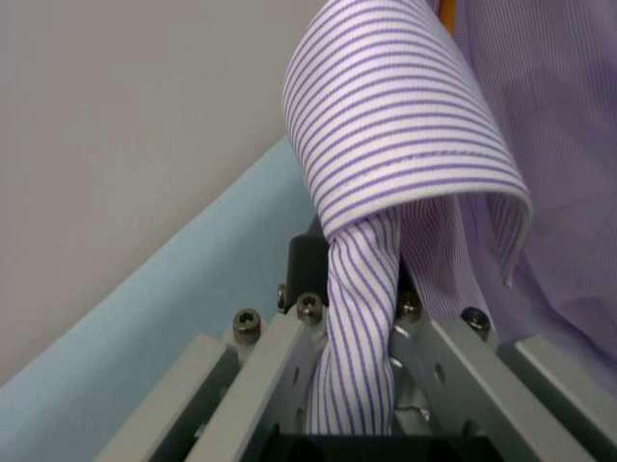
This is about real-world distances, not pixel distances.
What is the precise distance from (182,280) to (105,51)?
0.269 m

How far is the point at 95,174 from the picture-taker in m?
0.467

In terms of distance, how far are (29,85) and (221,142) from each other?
26.5 centimetres

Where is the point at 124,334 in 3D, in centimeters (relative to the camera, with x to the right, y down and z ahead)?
(-27.0, 11.3, 46.5)

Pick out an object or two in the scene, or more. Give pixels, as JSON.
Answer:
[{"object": "collar", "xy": [405, 125]}]

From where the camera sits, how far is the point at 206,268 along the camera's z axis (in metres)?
0.496

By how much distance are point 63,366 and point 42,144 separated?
0.238m

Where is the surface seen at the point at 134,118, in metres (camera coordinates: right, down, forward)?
(-0.264, -0.133, 0.479)

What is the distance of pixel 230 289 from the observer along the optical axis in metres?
0.515

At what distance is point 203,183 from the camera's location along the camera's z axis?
1.867 feet

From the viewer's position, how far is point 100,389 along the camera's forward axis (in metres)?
0.460

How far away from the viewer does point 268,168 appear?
1.795 ft

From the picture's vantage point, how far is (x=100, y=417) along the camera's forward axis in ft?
1.521

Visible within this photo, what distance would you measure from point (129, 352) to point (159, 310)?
0.205 ft

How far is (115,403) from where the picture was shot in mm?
467
